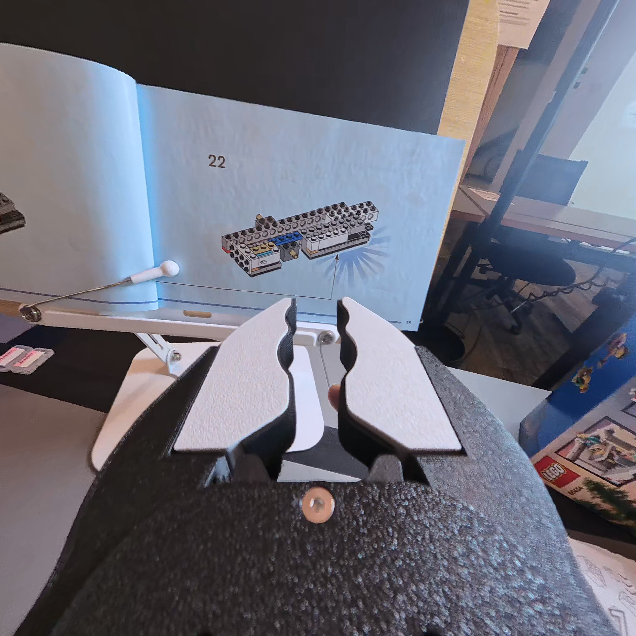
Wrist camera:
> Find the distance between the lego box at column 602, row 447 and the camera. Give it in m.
0.24 metres
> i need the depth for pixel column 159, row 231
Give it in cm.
17 centimetres
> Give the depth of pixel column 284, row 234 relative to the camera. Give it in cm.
17 centimetres
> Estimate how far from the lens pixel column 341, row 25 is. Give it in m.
0.14 metres
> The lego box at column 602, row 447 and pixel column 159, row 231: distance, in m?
0.40 metres
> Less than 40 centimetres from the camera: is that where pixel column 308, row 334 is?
yes
